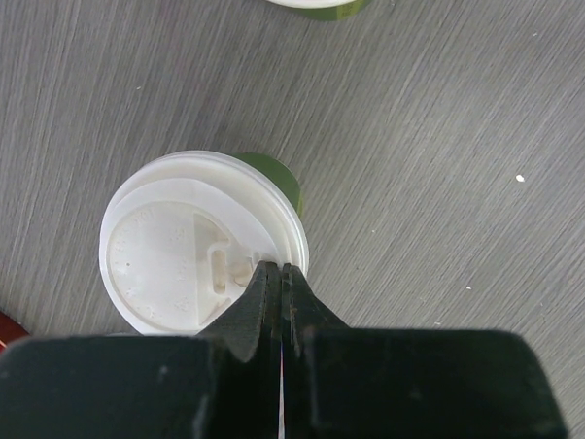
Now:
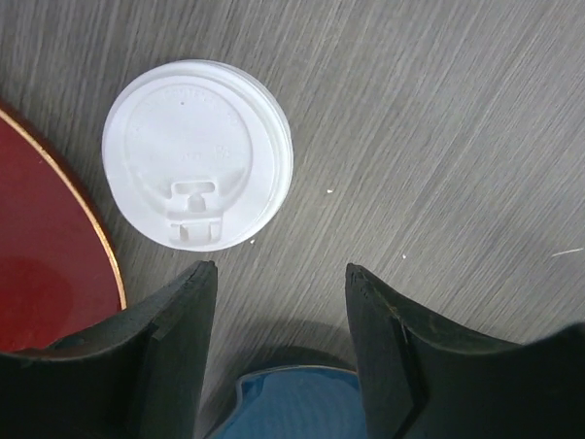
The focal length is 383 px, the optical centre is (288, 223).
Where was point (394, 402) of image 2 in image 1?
on the gripper
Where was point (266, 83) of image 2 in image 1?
hidden
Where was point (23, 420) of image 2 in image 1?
on the gripper
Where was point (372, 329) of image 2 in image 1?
on the gripper
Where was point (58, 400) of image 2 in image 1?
on the gripper
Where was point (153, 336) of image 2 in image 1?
on the gripper
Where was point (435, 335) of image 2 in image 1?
on the gripper
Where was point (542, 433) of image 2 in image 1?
on the gripper
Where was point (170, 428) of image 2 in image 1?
on the gripper
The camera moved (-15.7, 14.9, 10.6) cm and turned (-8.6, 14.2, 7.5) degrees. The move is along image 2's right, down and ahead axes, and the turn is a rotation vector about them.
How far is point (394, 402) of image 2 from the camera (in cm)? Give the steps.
In image 1: it moves with the camera, so can't triangulate
Depth ≈ 8.7 cm
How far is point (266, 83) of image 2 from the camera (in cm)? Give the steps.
In image 1: hidden, so can't triangulate
Depth ≈ 19.3 cm
